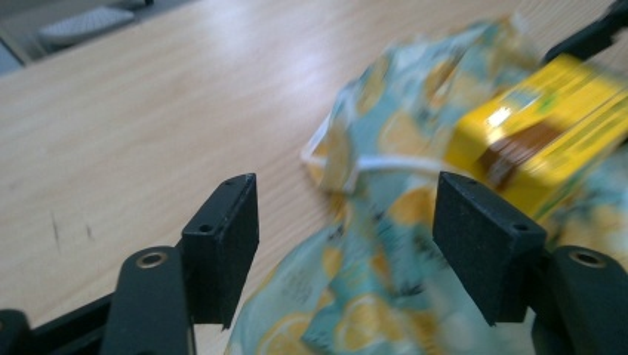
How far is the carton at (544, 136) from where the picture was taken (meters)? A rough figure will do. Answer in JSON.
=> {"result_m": 0.12}
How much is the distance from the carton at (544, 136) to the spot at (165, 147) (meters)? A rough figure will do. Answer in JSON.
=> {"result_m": 0.27}
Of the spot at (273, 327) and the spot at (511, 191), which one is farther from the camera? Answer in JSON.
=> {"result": "spot at (273, 327)"}
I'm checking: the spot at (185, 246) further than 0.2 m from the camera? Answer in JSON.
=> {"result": false}
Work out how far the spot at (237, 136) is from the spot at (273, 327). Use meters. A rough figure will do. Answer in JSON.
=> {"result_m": 0.17}
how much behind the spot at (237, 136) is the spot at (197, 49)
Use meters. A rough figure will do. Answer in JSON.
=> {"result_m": 0.10}
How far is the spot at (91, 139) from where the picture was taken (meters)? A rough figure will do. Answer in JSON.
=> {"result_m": 0.29}
